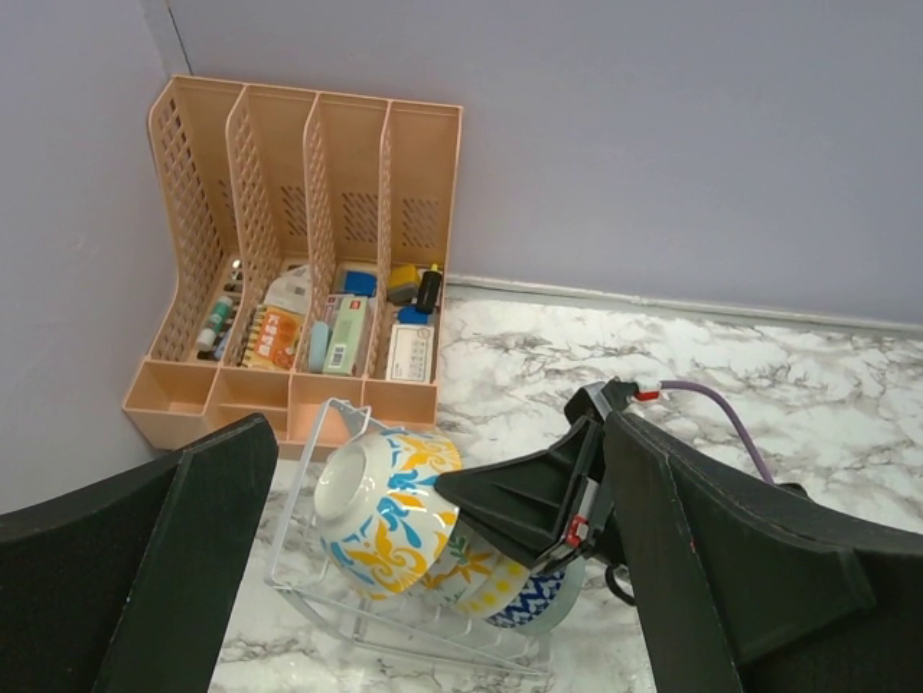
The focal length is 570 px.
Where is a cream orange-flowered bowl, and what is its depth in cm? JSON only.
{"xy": [385, 526], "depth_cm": 34.4}
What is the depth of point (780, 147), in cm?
66.4
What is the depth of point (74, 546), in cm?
7.4
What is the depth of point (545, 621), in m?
0.48
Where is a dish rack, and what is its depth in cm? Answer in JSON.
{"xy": [405, 627], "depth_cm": 55.4}
